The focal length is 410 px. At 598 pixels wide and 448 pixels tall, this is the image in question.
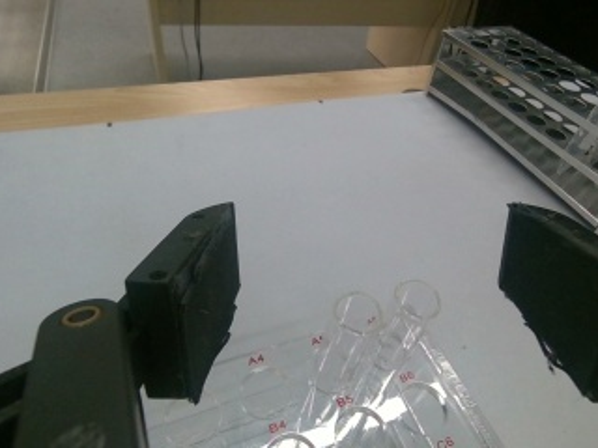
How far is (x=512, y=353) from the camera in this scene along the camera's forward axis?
9.16 inches

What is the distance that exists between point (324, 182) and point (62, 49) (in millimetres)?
2108

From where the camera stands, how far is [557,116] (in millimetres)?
352

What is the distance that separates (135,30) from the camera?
2178 millimetres

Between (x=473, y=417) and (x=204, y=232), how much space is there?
0.631ft

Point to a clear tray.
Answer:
(344, 400)

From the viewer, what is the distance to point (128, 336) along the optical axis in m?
0.068

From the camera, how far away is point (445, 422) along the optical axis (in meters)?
0.202

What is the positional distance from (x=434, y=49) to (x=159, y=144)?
172.3cm

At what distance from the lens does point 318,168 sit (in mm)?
342

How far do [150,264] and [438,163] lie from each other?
33.5 cm

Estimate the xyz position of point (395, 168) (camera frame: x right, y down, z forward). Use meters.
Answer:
(0.085, -0.048, 0.352)

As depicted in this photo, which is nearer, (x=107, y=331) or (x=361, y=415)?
(x=107, y=331)

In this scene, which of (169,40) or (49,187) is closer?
(49,187)

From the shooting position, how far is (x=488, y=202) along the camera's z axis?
33.1 cm

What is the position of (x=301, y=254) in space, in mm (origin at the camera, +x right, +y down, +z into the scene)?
(3, 21, 274)

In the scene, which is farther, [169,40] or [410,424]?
[169,40]

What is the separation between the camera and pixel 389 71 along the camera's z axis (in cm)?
53.7
